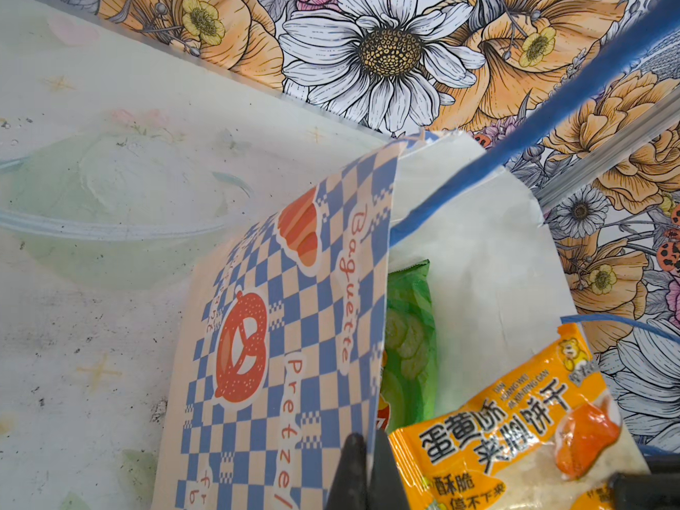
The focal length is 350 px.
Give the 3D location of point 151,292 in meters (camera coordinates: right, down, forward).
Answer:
(-0.189, 0.036, 0.368)

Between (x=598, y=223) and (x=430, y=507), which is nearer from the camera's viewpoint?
(x=430, y=507)

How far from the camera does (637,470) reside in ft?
0.424

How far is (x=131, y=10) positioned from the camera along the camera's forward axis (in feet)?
1.720

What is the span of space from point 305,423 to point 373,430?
0.038m

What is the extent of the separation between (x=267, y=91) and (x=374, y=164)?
0.555 meters

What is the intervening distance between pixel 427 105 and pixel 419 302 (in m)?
0.474

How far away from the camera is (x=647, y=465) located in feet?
0.430

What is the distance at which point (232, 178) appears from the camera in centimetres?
47.5

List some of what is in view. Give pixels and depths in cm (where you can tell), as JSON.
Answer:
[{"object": "green packet", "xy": [407, 344], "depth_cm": 31.2}, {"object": "clear plastic bowl", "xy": [100, 200]}, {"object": "big orange-yellow packet", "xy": [517, 468], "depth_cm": 13.0}]

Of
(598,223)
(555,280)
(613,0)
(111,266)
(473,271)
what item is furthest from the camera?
(598,223)

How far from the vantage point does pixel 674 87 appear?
63.4 cm

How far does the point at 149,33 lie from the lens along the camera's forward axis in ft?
1.799

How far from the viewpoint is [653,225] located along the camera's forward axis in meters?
0.661

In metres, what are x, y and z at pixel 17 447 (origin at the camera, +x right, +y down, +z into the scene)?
(-0.239, 0.135, 0.278)

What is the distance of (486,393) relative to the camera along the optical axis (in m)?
0.141

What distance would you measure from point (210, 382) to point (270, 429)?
6.3 cm

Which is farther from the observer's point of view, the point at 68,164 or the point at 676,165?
the point at 676,165
